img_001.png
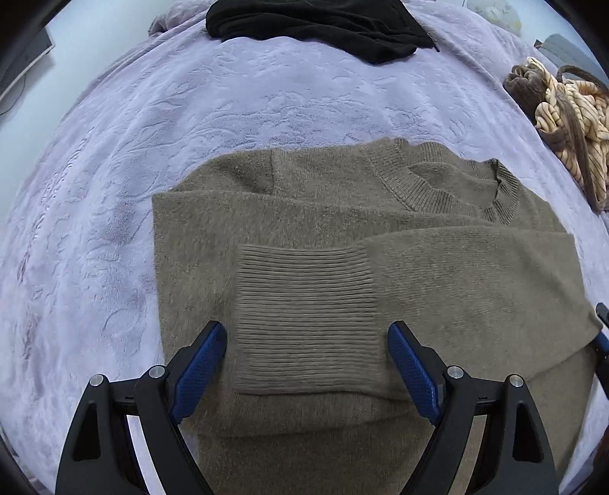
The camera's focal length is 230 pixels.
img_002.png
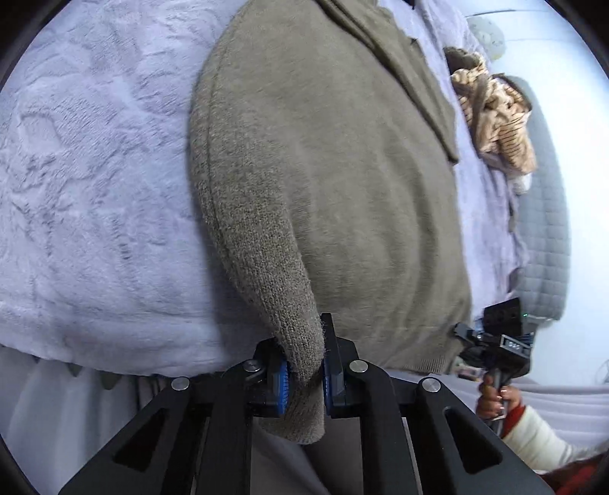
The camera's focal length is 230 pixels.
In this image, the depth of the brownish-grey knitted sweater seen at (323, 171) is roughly 135 millimetres.
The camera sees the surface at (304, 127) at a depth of 127 millimetres.
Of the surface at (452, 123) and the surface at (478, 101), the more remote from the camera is the surface at (478, 101).
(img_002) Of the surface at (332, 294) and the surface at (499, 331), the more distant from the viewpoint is the surface at (499, 331).
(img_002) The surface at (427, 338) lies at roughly 246 millimetres from the camera.
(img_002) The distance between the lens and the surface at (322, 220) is 129 millimetres.
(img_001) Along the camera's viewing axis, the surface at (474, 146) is 185 millimetres out.
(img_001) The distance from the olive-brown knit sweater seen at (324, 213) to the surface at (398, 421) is 136 millimetres.
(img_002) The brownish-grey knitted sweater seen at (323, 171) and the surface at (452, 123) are 410 millimetres apart.
